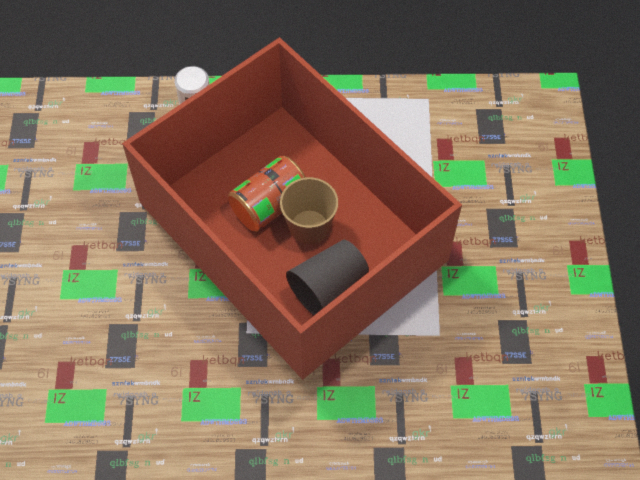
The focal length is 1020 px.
How far is the can located at (x=264, y=193) to the cup located at (x=309, y=209)?
about 0.3 ft
How far is pixel (x=290, y=242) to pixel (x=214, y=97)?
about 0.8 ft
How far is pixel (x=273, y=47) to pixel (x=138, y=185)?
about 1.0 ft
How far is pixel (x=300, y=10) to pixel (x=586, y=228)?
about 5.0 ft
